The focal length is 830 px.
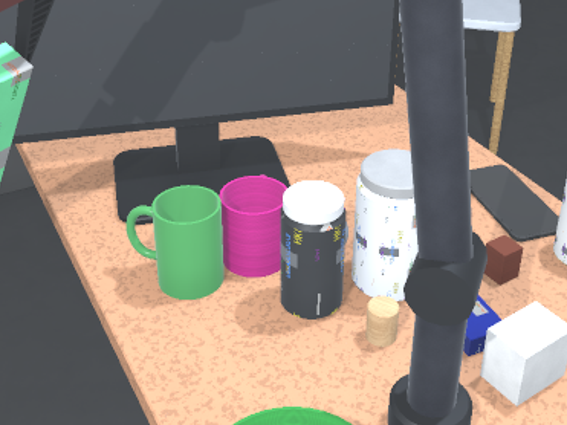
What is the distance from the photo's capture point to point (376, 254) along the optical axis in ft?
2.864

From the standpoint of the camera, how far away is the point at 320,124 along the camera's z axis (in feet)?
4.041

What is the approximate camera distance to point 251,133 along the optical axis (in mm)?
1209

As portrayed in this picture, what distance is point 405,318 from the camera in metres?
0.888

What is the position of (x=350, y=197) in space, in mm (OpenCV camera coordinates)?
(87, -19, 1073)

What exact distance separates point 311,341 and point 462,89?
37.4cm

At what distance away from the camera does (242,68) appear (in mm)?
1022

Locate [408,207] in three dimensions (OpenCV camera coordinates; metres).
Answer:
(0.126, -0.005, 0.832)

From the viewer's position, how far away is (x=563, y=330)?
30.83 inches

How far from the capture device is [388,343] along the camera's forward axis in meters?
0.852

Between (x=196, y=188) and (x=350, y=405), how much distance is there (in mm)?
285

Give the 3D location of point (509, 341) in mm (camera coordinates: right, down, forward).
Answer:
(208, 118, 772)

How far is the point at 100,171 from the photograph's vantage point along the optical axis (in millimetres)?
1124

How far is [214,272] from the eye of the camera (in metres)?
0.911
